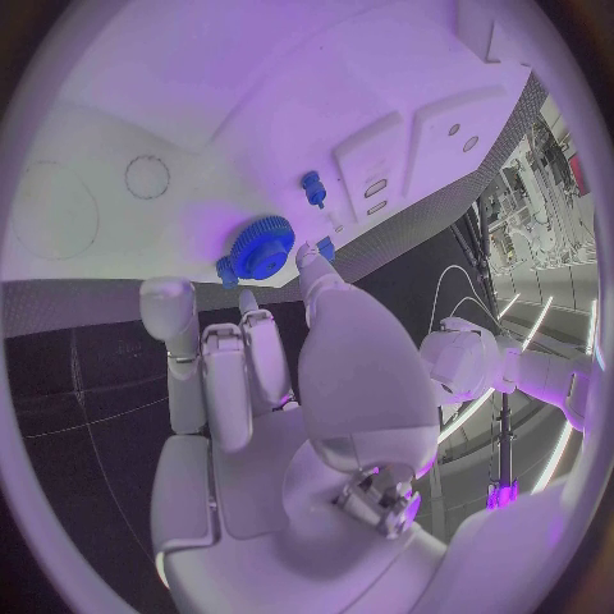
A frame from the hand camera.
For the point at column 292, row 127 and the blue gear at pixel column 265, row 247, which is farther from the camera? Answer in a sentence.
The more distant is the blue gear at pixel column 265, row 247.
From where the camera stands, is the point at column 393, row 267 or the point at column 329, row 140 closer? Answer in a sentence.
The point at column 329, row 140 is closer to the camera.
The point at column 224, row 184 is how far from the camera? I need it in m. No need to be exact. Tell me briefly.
Estimated at 0.09 meters.
